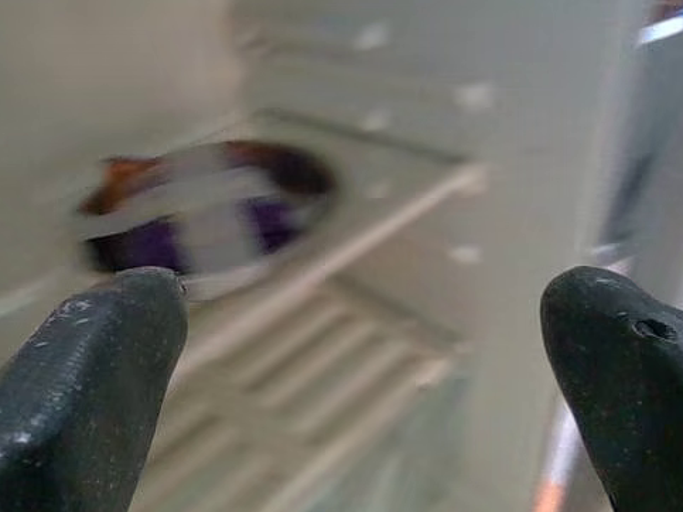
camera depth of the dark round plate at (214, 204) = 33 cm
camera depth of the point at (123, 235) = 32 cm
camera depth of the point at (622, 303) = 8 cm
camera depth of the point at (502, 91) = 38 cm
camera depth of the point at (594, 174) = 37 cm
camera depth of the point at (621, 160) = 36 cm
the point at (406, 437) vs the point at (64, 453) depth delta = 44 cm
